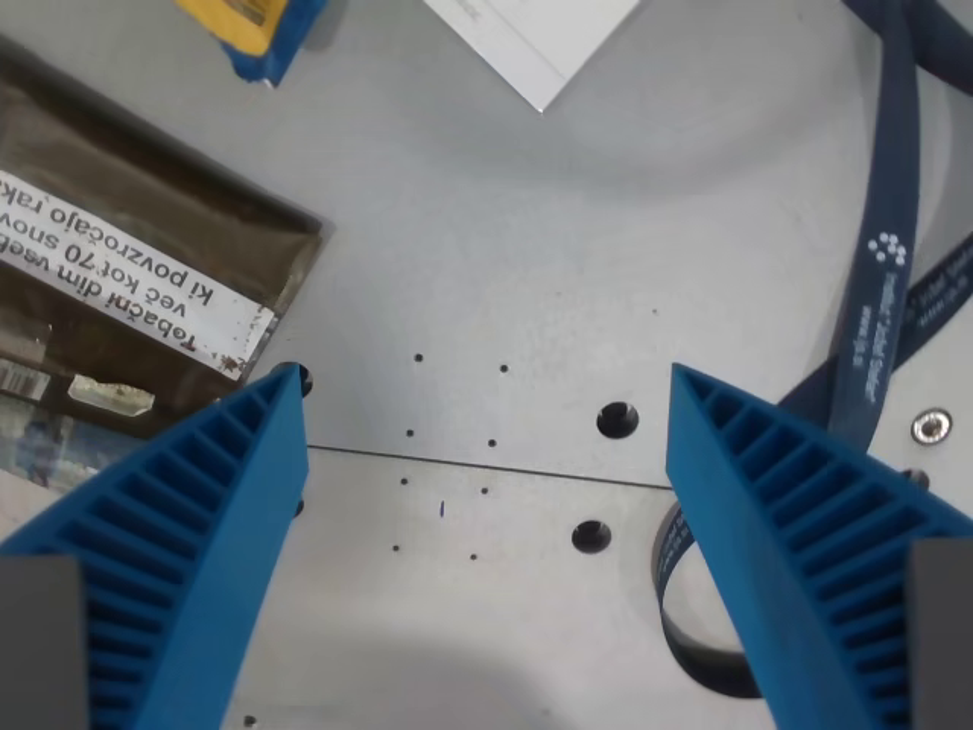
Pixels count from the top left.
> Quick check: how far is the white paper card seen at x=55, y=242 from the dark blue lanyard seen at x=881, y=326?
about 32.2 centimetres
